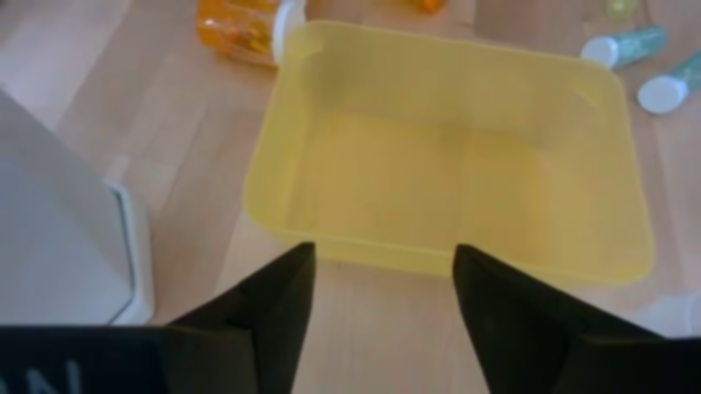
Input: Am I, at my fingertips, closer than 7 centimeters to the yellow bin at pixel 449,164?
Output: no
